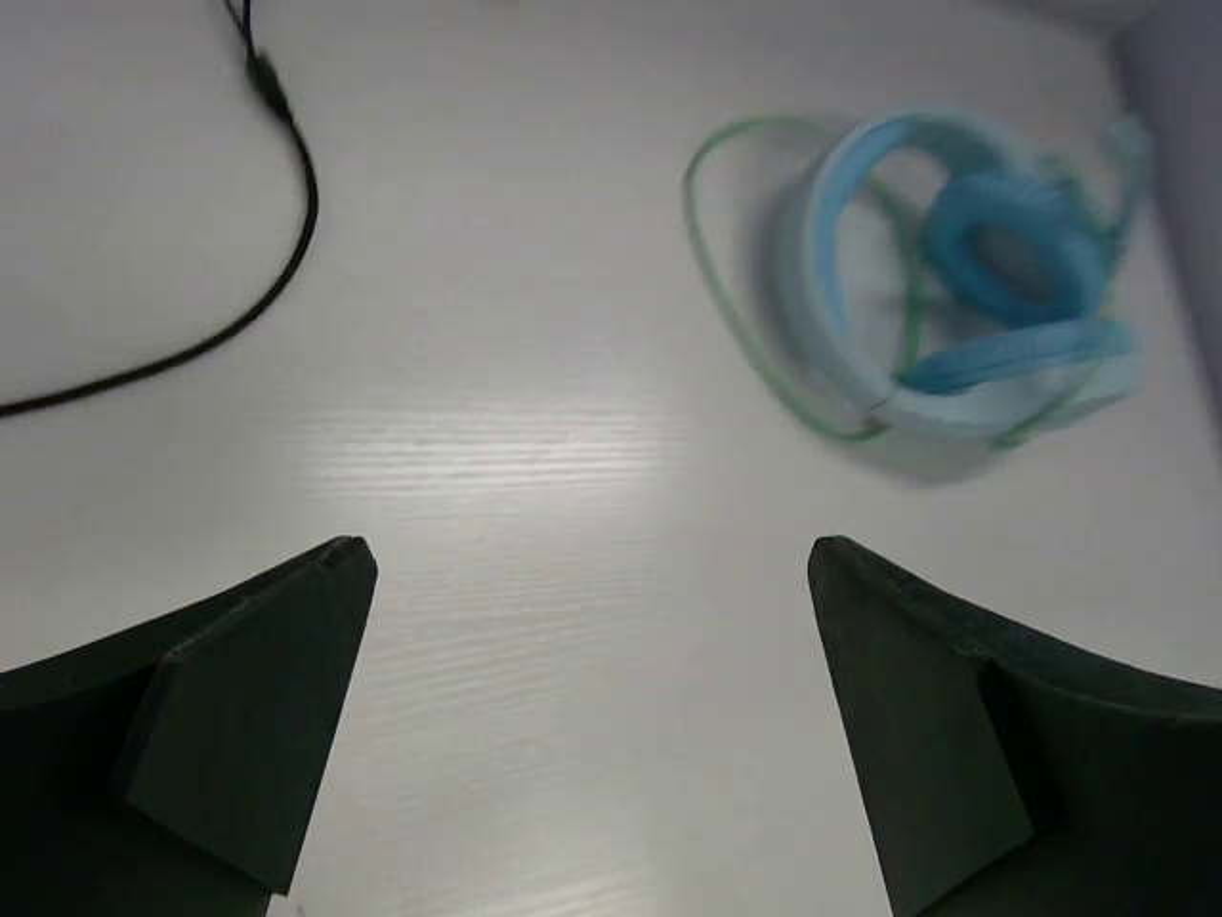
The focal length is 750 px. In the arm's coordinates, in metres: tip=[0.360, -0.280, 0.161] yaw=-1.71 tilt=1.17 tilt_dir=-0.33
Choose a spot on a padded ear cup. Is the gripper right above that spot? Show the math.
Padded ear cup: at (1028, 214)
Going straight down, the gripper lands at: (436, 604)
Gap right in the image ~ 0.295 m
Gap up in the image ~ 0.208 m
Image right, in the arm's axes = (cos(yaw), sin(yaw)) = (cos(-1.71), sin(-1.71)) = (-0.139, -0.990)
Image up, in the arm's axes = (-sin(yaw), cos(yaw)) = (0.990, -0.139)
Move = gap right * image right + gap up * image up = 0.295 * (-0.139, -0.990) + 0.208 * (0.990, -0.139) = (0.165, -0.321) m
Target = tip + move = (0.360, -0.280) + (0.165, -0.321) = (0.525, -0.601) m
Length of the move = sqrt(0.165**2 + (-0.321)**2) = 0.361 m
Lined up (within 0.02 m)? 0.361 >= 0.02, so no
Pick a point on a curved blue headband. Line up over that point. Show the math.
Curved blue headband: at (982, 411)
Going straight down, the gripper lands at: (436, 604)
Gap right in the image ~ 0.255 m
Gap up in the image ~ 0.095 m
Image right, in the arm's axes = (cos(yaw), sin(yaw)) = (cos(-1.71), sin(-1.71)) = (-0.139, -0.990)
Image up, in the arm's axes = (-sin(yaw), cos(yaw)) = (0.990, -0.139)
Move = gap right * image right + gap up * image up = 0.255 * (-0.139, -0.990) + 0.095 * (0.990, -0.139) = (0.059, -0.266) m
Target = tip + move = (0.360, -0.280) + (0.059, -0.266) = (0.419, -0.546) m
Length of the move = sqrt(0.059**2 + (-0.266)**2) = 0.272 m
Lined up already (within 0.02 m)? 0.272 >= 0.02, so no
